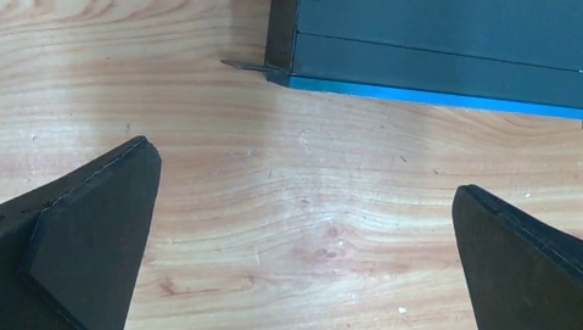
What is the true 3D distance from pixel x=409, y=238 to pixel x=23, y=3?
[1] 199 mm
[2] 118 mm
1
Tell me by how much pixel x=23, y=3 is farther from the camera than pixel x=1, y=306.
[1] 55 mm
[2] 26 mm
[3] 118 mm
3
Depth estimate for pixel x=549, y=113, please.
[1] 54 mm
[2] 108 mm
[3] 432 mm
[4] 216 mm
4
Depth of pixel x=135, y=173 from the viewer?
[1] 218 mm
[2] 140 mm
2
how far is it pixel x=436, y=111 to pixel x=549, y=113
[1] 52 mm
[2] 80 mm
[3] 125 mm
[4] 195 mm
1
Depth estimate for pixel x=436, y=111, please.
[1] 32 mm
[2] 126 mm
[3] 63 mm
[4] 250 mm
4
